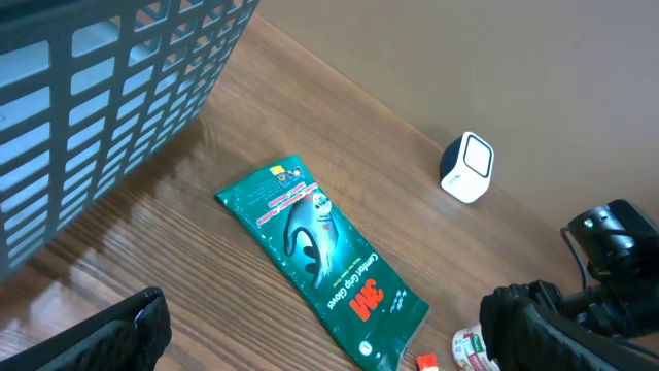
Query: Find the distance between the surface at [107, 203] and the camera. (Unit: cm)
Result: 33.2 cm
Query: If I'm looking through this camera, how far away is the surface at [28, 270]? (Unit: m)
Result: 0.272 m
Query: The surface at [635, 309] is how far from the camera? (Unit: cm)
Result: 32.9 cm
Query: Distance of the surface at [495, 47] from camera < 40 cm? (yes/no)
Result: no
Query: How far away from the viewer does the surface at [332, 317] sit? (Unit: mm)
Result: 381 mm
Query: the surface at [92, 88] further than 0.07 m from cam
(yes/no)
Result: yes
